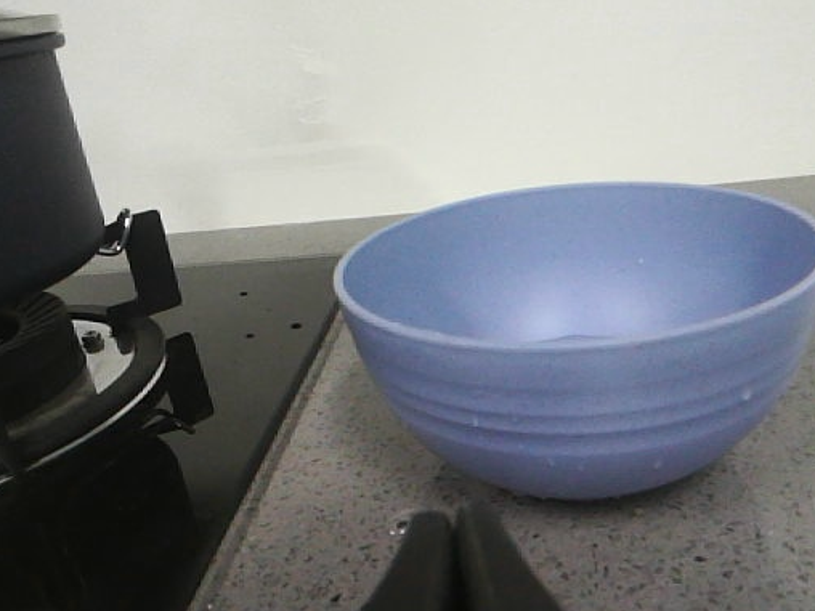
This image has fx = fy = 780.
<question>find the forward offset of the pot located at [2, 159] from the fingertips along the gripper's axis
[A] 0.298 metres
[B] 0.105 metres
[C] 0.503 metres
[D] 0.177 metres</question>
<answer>[D]</answer>
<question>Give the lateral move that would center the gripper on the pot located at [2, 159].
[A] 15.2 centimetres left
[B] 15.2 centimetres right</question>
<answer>[A]</answer>
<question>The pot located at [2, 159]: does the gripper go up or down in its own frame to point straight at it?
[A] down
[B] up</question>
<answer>[B]</answer>
